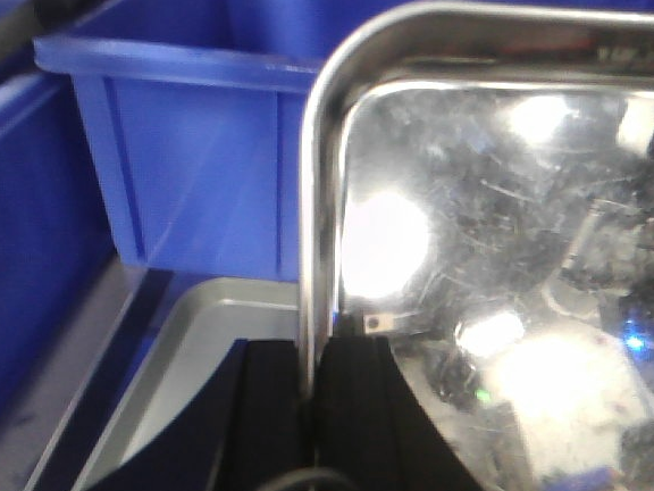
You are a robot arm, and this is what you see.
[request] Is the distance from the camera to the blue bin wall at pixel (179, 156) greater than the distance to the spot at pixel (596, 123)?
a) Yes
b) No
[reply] a)
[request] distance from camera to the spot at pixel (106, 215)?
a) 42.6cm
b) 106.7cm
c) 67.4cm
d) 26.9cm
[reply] a)
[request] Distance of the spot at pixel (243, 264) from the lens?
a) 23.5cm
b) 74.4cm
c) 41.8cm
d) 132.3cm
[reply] c)
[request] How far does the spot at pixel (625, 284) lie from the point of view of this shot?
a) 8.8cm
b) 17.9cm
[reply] b)
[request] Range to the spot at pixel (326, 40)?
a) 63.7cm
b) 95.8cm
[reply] a)
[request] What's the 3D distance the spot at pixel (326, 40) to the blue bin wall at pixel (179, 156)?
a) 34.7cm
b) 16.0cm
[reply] a)
